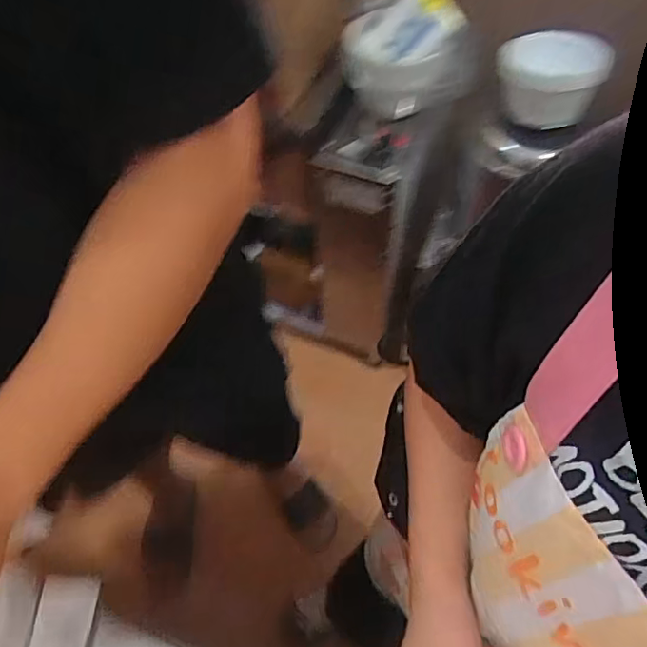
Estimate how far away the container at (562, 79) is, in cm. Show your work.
Endpoints: (495, 62), (614, 62)
Physical size ~ 21.3 cm
Apparent size = 614 - 495 = 119 px
Focal length ~ 570 px
Distance from the camera = focal length * physical size / apparent size = 570 * 21.3 / 119 = 102.0 cm
